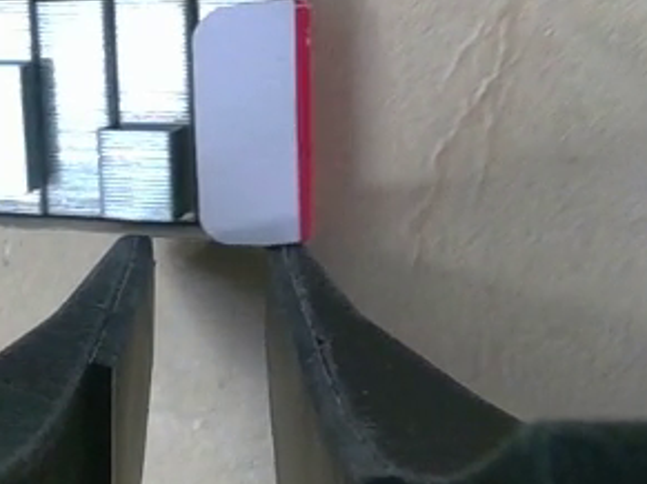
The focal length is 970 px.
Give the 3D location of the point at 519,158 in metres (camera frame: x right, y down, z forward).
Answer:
(0.028, -0.012, 0.144)

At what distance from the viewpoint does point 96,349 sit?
9.7 centimetres

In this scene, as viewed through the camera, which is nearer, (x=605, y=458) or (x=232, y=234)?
(x=605, y=458)

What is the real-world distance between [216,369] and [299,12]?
0.062 m

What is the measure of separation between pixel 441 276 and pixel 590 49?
4.0 centimetres

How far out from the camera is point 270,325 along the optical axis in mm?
153

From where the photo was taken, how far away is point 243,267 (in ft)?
0.515

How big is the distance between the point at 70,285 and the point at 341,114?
56 millimetres

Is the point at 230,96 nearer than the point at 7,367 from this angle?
No

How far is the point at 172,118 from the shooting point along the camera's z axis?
146 mm

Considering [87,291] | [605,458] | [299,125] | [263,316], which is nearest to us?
[605,458]

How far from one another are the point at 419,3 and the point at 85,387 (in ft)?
0.263

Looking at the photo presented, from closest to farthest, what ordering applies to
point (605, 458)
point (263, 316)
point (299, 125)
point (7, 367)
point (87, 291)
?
point (605, 458)
point (7, 367)
point (87, 291)
point (299, 125)
point (263, 316)

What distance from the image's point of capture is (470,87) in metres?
0.143

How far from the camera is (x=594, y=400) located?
0.152 m

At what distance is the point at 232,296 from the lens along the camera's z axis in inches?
6.24

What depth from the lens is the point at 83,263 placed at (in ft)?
0.532

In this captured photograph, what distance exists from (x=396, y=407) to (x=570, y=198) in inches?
2.72

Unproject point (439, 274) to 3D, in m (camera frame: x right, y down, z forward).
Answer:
(0.017, 0.005, 0.151)

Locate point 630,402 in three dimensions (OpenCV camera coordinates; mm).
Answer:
(45, 23, 150)

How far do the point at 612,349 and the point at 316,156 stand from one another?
0.052 meters

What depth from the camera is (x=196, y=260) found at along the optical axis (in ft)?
0.519

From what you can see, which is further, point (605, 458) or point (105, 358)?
point (105, 358)
